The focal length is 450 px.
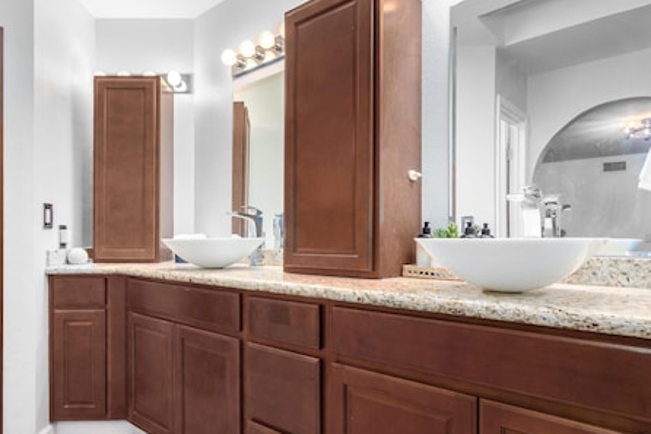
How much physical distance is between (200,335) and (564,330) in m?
1.29

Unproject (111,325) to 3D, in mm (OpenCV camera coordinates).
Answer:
(-1114, 563, 2245)

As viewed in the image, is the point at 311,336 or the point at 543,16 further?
the point at 543,16

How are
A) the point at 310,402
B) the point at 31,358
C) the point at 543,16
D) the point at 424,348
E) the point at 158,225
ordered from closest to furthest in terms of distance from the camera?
the point at 424,348 → the point at 310,402 → the point at 543,16 → the point at 31,358 → the point at 158,225

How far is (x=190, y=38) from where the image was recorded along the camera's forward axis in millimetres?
3051

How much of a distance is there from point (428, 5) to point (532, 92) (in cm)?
59

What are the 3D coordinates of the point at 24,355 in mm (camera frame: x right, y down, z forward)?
(-1499, 689, 2104)

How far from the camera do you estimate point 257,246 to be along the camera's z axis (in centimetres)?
218

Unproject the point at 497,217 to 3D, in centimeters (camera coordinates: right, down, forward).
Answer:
(62, 0, 170)

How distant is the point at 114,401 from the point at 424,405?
1.81 meters

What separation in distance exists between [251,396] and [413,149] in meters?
1.12

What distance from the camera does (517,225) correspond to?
1.66m

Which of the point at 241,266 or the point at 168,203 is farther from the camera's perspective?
the point at 168,203

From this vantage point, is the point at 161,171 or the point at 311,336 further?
the point at 161,171

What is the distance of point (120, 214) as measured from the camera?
263 cm

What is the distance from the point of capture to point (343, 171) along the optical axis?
1.74 m

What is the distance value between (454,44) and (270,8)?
1195 mm

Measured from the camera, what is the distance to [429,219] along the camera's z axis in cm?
189

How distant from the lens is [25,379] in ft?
6.89

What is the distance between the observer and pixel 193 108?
9.86 feet

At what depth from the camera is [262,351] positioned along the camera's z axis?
1521mm

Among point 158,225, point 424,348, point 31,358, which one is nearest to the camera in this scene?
point 424,348

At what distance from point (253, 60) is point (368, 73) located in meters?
1.17
